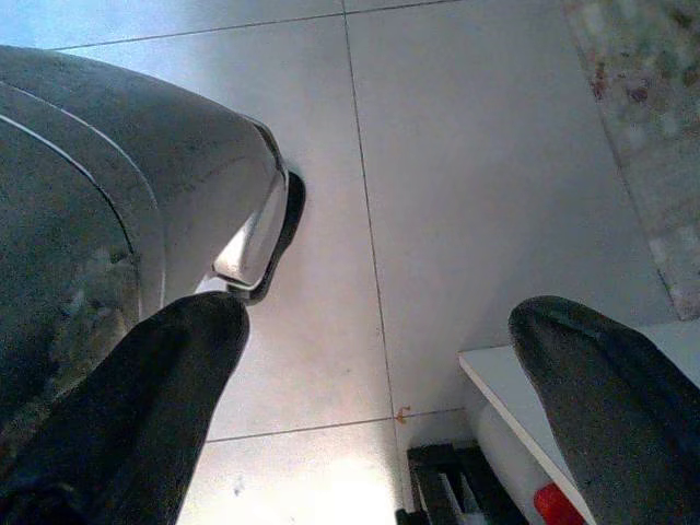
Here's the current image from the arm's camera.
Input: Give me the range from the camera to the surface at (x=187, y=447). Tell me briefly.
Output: Roughly 75 millimeters.
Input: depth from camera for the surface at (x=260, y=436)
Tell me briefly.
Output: Around 618 millimeters.
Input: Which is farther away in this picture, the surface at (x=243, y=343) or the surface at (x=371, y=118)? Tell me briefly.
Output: the surface at (x=371, y=118)
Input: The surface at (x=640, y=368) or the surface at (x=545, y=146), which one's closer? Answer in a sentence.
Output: The surface at (x=640, y=368) is the nearer one.
